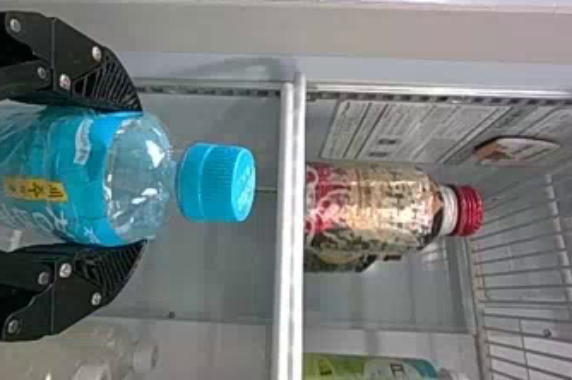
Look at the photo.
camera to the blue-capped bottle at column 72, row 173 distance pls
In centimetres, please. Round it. About 14 cm.
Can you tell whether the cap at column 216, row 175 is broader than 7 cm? No.
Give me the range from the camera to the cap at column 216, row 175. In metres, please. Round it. About 0.15 m.
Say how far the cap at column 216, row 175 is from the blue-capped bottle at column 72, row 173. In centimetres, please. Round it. About 5 cm.
